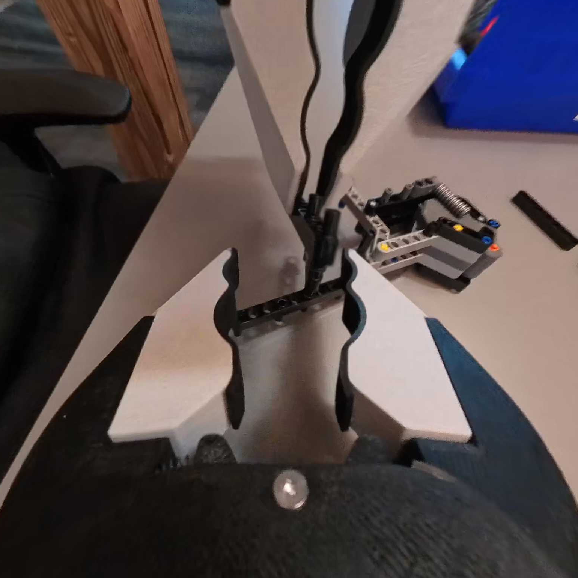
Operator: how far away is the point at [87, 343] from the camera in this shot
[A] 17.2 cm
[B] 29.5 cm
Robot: A
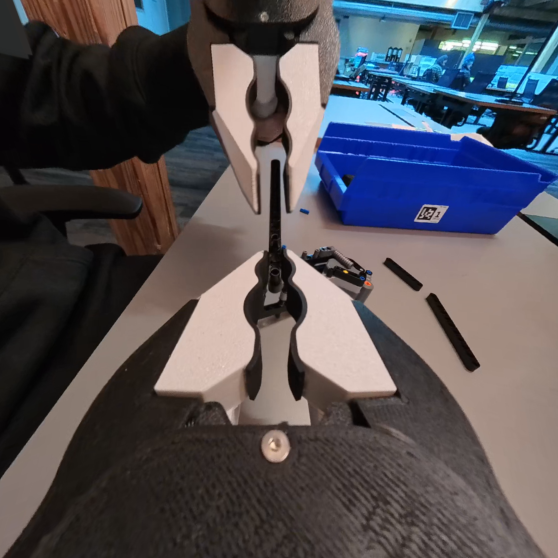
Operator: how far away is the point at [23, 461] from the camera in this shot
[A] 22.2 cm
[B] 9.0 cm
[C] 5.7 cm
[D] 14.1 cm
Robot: D
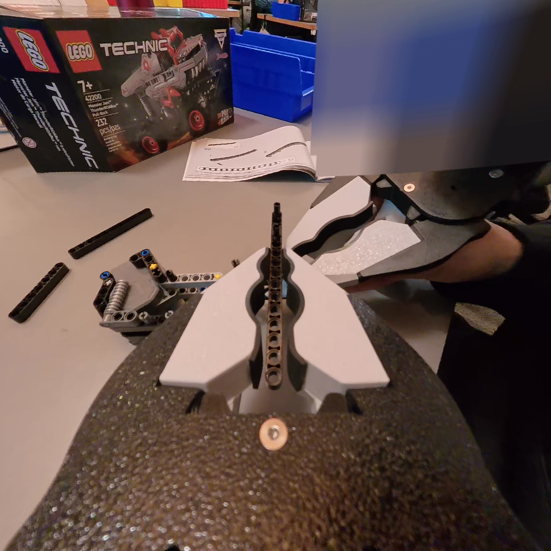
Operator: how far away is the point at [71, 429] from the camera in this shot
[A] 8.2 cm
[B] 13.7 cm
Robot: B
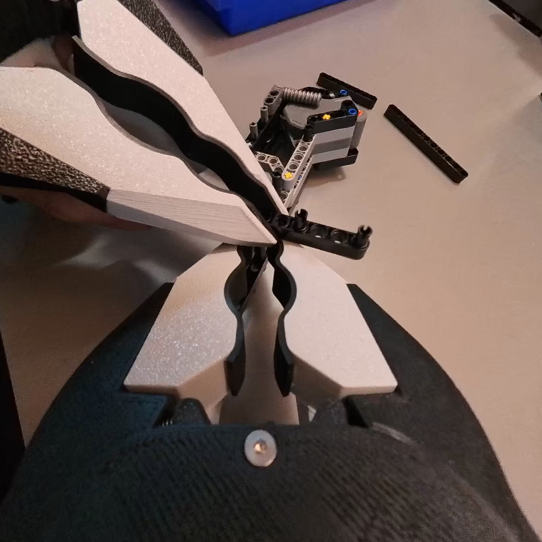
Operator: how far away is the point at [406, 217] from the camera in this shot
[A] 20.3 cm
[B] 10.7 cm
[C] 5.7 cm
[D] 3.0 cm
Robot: A
